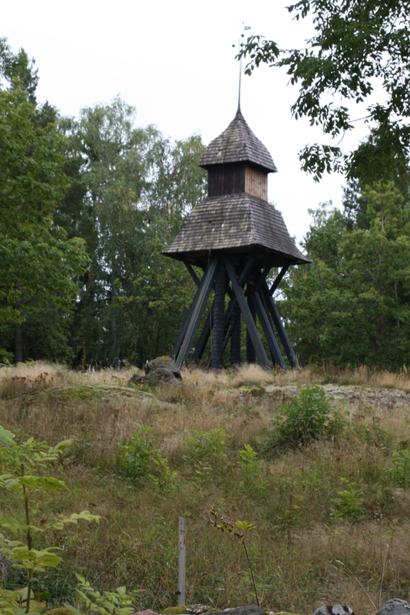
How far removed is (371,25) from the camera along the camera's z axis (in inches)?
353

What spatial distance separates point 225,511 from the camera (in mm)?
8855

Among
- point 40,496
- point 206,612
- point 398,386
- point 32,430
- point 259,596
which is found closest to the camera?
point 206,612

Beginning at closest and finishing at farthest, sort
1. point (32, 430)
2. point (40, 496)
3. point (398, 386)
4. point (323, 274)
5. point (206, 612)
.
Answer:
point (206, 612), point (40, 496), point (32, 430), point (398, 386), point (323, 274)

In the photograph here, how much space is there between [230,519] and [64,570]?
8.55 ft

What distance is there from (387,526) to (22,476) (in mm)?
6910

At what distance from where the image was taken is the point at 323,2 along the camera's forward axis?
1008 centimetres

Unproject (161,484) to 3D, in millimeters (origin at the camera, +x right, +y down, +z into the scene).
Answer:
(-542, 2218, 9715)

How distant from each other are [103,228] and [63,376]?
968 inches

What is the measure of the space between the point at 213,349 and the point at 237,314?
166cm

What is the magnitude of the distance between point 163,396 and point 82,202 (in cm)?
2961

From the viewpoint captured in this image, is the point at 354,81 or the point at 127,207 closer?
the point at 354,81

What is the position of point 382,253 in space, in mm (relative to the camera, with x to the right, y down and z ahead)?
(8083, -2457, 35570)

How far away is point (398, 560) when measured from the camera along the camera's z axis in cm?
726

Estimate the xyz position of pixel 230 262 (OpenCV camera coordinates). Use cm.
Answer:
(80, -140, 2452)

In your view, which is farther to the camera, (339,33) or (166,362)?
(166,362)

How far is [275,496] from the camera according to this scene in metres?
9.47

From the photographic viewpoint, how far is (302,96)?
9.99m

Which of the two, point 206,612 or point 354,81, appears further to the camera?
point 354,81

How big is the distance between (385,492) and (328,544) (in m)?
1.97

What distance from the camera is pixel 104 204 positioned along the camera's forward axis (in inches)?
1578

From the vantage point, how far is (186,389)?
1742 centimetres

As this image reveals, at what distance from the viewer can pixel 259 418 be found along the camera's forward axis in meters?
13.9
